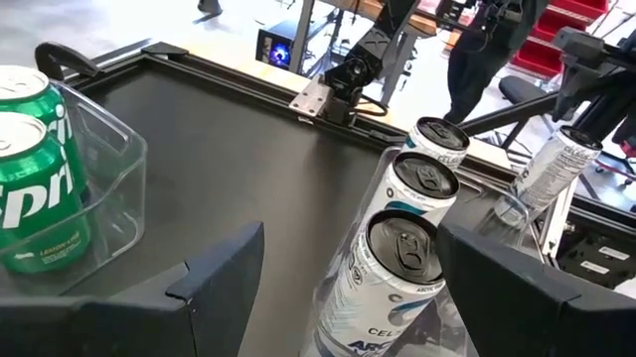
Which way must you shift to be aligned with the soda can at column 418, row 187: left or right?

I'd say right.

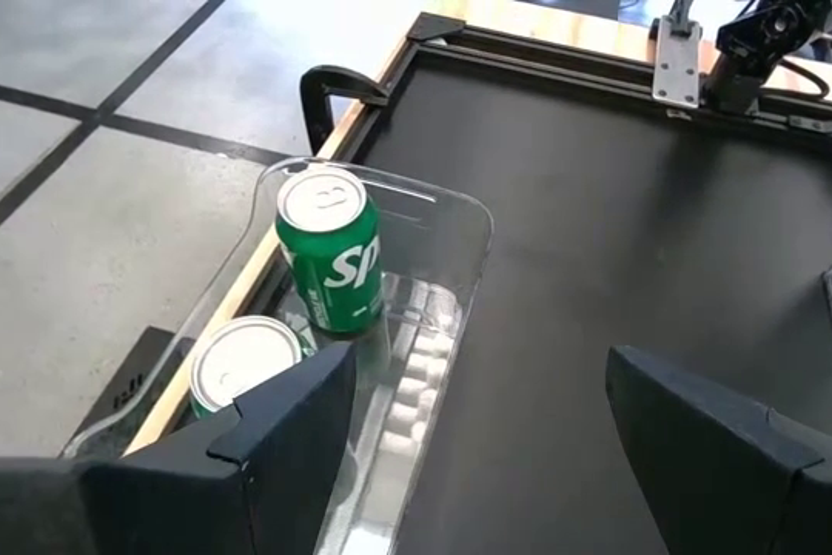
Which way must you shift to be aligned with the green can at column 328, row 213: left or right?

I'd say left.

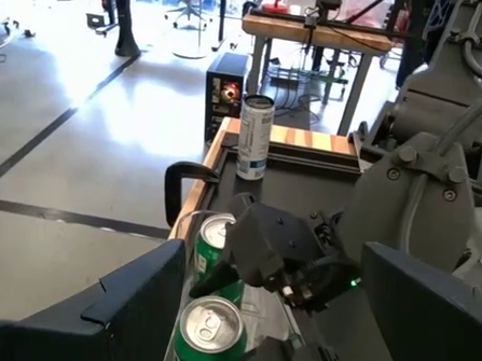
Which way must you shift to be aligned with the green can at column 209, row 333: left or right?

I'd say left.

